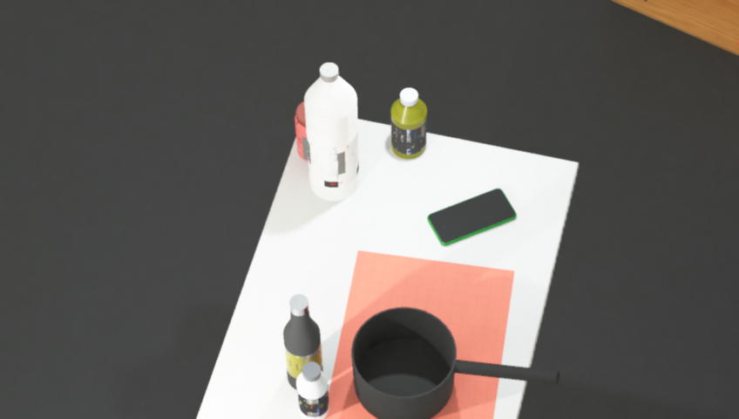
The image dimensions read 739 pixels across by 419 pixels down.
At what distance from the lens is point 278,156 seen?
4.367m

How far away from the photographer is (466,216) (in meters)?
3.202

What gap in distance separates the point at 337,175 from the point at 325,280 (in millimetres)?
184

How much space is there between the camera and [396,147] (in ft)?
10.730

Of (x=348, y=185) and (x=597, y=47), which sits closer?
(x=348, y=185)

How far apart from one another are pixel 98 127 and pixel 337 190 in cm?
136.5

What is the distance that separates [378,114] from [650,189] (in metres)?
0.677

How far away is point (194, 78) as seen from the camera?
4508 millimetres

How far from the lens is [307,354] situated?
2919mm

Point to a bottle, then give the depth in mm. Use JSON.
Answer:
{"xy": [301, 339], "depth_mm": 2891}

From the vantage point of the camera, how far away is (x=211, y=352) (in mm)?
4061

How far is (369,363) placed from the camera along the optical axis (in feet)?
9.974

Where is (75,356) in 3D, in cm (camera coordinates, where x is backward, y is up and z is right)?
(-406.0, -32.5, -65.2)

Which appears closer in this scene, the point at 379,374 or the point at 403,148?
the point at 379,374

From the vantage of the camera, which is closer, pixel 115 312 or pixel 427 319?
pixel 427 319

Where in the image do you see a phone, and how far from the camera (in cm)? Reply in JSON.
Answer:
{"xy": [471, 216], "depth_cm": 320.1}

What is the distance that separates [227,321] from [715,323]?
109.0 cm

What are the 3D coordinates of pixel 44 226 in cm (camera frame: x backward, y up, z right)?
(-426.1, -4.0, -75.5)

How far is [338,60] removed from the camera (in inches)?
178.47
